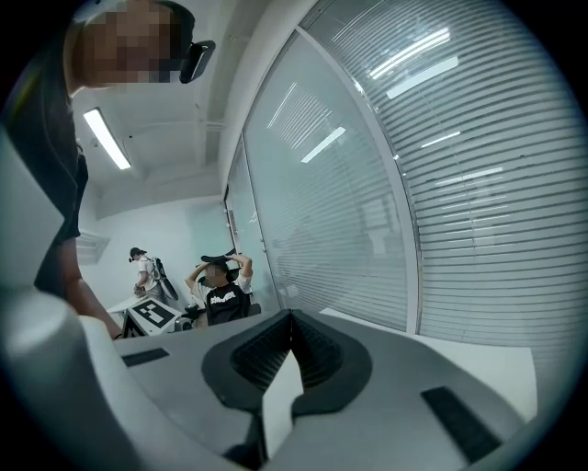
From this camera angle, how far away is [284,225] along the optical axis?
87.7 cm

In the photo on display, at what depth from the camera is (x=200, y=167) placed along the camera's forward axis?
8.928 ft

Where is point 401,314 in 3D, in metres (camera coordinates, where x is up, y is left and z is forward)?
(-0.244, -0.352, 0.357)

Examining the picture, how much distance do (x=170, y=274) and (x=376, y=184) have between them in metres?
3.34

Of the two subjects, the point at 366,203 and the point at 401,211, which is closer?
the point at 401,211

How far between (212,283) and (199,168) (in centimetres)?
311.1

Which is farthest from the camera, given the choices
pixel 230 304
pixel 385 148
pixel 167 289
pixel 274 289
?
pixel 167 289

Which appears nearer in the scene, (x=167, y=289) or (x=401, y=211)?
(x=401, y=211)

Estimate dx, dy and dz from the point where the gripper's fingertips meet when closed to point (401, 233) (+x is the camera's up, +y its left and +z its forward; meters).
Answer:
(0.071, -0.312, 0.231)

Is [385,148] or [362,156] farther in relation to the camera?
[362,156]

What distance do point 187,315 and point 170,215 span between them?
80.62 inches

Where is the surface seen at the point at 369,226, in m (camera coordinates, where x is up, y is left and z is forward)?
(0.042, -0.246, 0.421)

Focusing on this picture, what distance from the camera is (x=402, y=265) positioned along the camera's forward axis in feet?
1.14

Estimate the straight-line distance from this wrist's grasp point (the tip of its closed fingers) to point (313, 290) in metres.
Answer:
0.69

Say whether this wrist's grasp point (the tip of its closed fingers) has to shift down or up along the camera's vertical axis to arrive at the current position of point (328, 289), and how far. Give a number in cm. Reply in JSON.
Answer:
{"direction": "down", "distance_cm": 18.8}

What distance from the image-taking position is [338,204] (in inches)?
20.02

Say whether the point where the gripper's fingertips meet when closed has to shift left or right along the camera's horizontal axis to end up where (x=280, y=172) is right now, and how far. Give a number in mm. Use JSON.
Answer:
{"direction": "left", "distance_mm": 76}

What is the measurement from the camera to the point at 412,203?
0.975 feet

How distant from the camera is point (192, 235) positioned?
2.50 metres

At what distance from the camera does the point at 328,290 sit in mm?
645

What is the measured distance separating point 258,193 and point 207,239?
2.20 m

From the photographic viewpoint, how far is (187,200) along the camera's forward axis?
2.52 metres

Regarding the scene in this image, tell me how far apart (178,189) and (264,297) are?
114.79 inches

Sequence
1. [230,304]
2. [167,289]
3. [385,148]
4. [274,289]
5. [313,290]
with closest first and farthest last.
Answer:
[385,148]
[313,290]
[230,304]
[274,289]
[167,289]

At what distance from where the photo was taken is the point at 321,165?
53.3 cm

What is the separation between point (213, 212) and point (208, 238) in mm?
606

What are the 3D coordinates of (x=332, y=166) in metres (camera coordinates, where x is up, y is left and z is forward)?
(0.280, -0.145, 0.491)
